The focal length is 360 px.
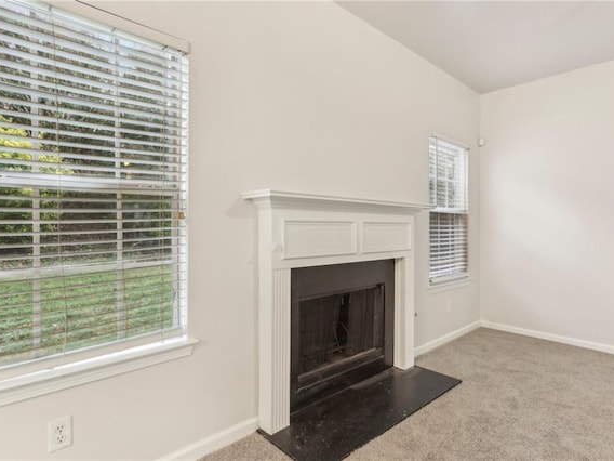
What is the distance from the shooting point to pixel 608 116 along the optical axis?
341 cm

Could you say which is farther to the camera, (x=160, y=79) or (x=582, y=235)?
(x=582, y=235)

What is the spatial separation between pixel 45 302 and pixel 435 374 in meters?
2.64

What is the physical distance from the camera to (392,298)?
9.79ft

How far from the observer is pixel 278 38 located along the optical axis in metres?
2.22

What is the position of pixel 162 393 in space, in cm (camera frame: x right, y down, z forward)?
(-71, 80, 178)

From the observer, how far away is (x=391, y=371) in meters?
2.90

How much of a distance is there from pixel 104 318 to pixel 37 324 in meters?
0.24

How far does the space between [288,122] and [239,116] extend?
36 cm

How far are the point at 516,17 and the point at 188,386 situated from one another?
3.38 m

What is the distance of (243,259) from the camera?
2.07 m

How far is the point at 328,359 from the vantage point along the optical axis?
8.56 feet

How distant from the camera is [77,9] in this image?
1517 millimetres

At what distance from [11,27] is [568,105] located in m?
4.48

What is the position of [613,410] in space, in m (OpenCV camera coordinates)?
(2.04, 1.20, 2.33)

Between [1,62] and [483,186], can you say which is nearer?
[1,62]

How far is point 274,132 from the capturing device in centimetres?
222

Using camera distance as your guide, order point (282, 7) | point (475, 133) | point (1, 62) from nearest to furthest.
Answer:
point (1, 62) → point (282, 7) → point (475, 133)

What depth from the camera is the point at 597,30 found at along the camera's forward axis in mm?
2860

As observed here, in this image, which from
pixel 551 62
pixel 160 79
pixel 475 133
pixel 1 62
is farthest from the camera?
pixel 475 133

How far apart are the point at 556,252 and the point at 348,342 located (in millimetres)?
2603

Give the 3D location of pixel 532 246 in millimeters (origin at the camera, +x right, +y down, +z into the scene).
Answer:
(2494, 174, 3888)
